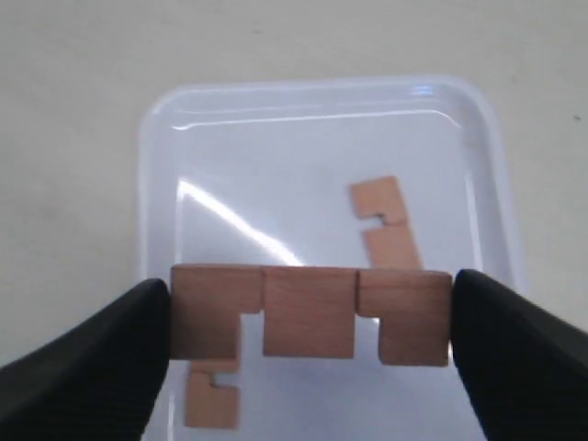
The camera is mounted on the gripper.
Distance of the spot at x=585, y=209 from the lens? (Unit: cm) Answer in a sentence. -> In this image, the depth of the spot at x=585, y=209 is roughly 24.3 centimeters.
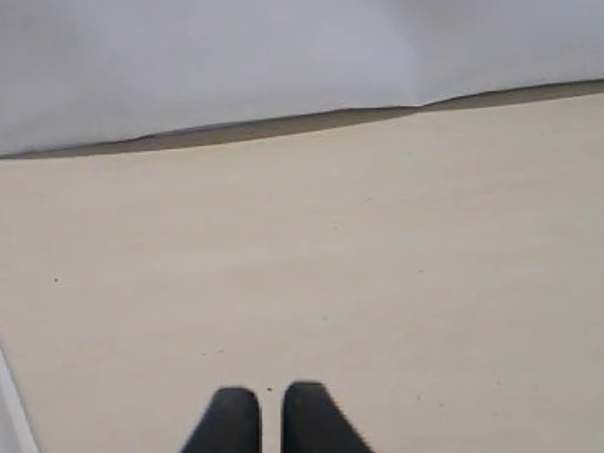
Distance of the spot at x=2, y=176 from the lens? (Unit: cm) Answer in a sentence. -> In this image, the depth of the spot at x=2, y=176 is roughly 68.5 centimeters.
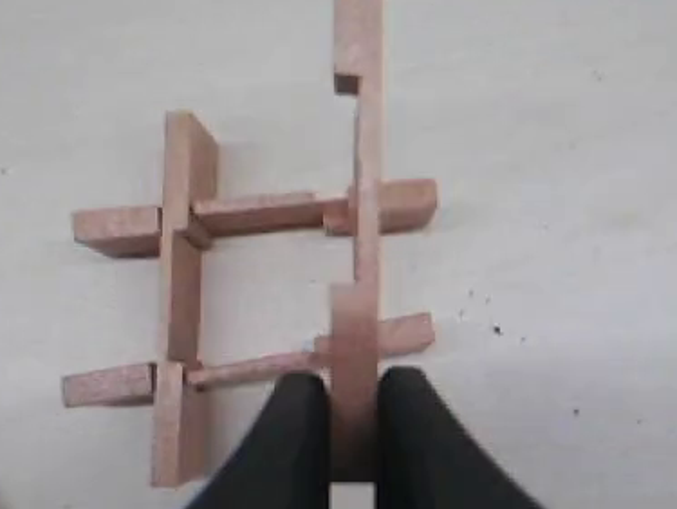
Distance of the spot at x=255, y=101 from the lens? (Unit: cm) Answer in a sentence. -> In this image, the depth of the spot at x=255, y=101 is roughly 21.5 centimeters.
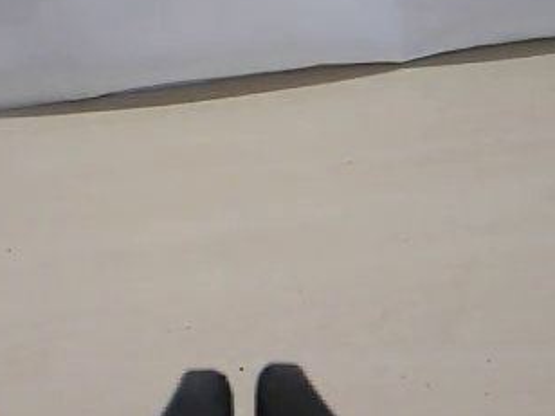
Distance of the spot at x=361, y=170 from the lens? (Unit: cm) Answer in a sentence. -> In this image, the depth of the spot at x=361, y=170 is roughly 57.1 centimeters.
